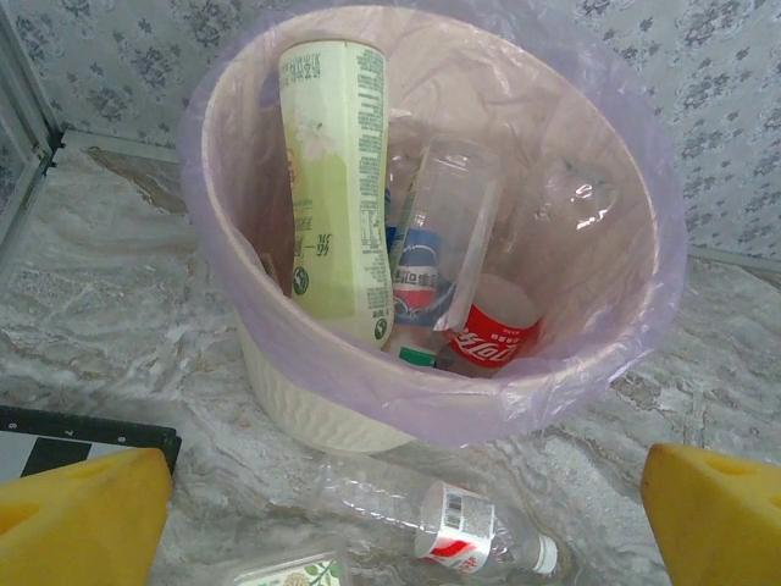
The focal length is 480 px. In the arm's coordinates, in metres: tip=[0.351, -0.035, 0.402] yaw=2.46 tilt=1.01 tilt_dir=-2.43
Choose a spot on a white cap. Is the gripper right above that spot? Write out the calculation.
White cap: at (549, 552)
Going straight down, the gripper lands at: (284, 552)
Error right in the picture ≈ 0.232 m
Error up in the picture ≈ 0.003 m
Picture right, in the arm's axes = (cos(yaw), sin(yaw)) = (cos(2.46), sin(2.46)) = (-0.777, 0.630)
Picture up, in the arm's axes = (-sin(yaw), cos(yaw)) = (-0.630, -0.777)
Move = error right × picture right + error up × picture up = 0.232 × (-0.777, 0.630) + 0.003 × (-0.630, -0.777) = (-0.182, 0.144) m
Target = tip + move = (0.351, -0.035) + (-0.182, 0.144) = (0.169, 0.109) m
Distance to move = √((-0.182)² + 0.144²) = 0.232 m
Lined up (within 0.02 m)? 0.232 ≥ 0.02, so no
